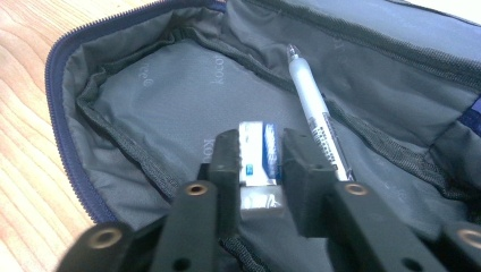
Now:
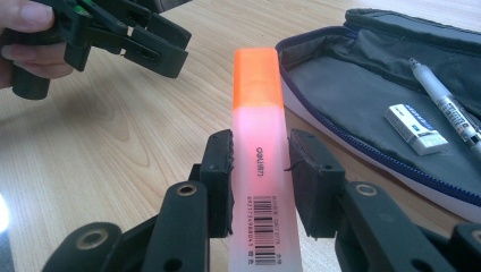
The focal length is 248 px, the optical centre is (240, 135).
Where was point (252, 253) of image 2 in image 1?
out of view
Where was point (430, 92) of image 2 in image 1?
[302, 104]
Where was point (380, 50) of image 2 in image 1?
[255, 30]
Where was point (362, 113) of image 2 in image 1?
[207, 142]
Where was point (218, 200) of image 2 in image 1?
on the gripper
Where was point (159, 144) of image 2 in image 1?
out of view
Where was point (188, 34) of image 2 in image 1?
out of view
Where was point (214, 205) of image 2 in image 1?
on the gripper
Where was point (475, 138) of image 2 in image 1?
hidden
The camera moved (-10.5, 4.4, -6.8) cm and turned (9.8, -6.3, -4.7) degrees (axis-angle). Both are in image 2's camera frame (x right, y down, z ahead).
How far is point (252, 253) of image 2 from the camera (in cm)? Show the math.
Same point in image 1: out of view, so can't triangulate
Estimated depth ≈ 7.1 cm
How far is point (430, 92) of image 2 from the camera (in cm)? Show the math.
Same point in image 1: (302, 104)
Lens distortion: small
Without the rotation = (302, 104) rotated by (-9.8, 6.3, 4.7) degrees = (332, 153)
Parallax in x = 332 - 430 = -98 px
Pixels from centre = 332 - 240 = 92 px
Depth = (focal length × move right - pixels from centre × move ahead) / parallax = (248 × (-10.5) - 92 × (-6.8)) / (-98) = (-2604 - (-625.6)) / (-98) = -1978.4 / (-98) = 20.2 cm
